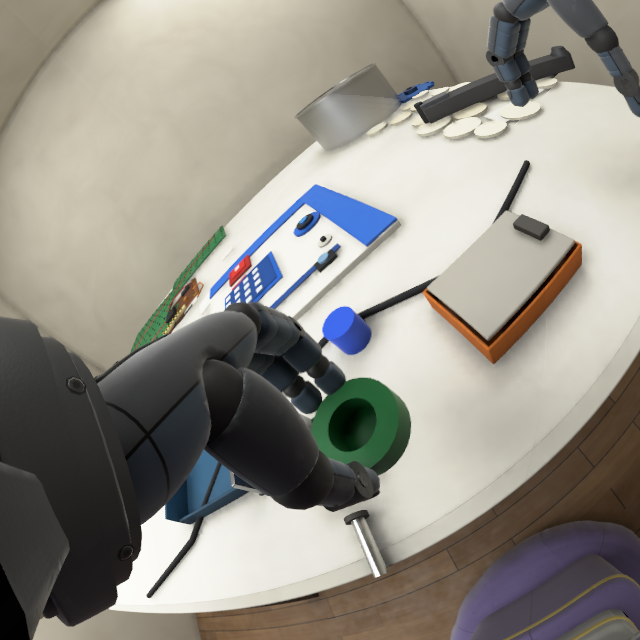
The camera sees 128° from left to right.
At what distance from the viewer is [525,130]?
0.333m

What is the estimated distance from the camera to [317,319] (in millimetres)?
417

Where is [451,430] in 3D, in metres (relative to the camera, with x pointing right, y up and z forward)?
(0.109, -0.092, 0.210)

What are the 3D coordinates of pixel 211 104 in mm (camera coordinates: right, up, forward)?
(-576, 1143, 1149)

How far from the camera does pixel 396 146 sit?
23.85 inches

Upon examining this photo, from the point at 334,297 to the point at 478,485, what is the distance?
31.2 centimetres

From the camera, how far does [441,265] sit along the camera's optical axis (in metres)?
0.317

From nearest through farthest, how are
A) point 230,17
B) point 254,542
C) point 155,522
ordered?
point 254,542
point 155,522
point 230,17

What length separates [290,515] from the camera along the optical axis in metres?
0.254

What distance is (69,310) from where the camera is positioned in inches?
56.91

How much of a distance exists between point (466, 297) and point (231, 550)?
0.391 meters

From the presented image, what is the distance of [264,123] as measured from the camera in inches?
51.00

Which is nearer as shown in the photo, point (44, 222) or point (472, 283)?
point (472, 283)

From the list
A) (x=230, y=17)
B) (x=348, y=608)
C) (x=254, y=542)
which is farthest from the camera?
(x=230, y=17)

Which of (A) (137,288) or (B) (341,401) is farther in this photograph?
(A) (137,288)

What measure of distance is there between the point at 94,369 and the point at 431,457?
2.345 metres

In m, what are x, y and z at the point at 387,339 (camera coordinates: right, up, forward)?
(0.075, -0.022, 0.312)

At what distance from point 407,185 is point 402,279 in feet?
0.768

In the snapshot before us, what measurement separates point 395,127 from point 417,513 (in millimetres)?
900

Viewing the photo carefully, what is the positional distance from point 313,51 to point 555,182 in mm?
1614

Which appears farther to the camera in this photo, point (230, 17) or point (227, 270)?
point (230, 17)

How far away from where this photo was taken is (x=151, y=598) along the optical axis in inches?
10.81

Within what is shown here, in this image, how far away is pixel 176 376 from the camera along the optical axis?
0.189 ft
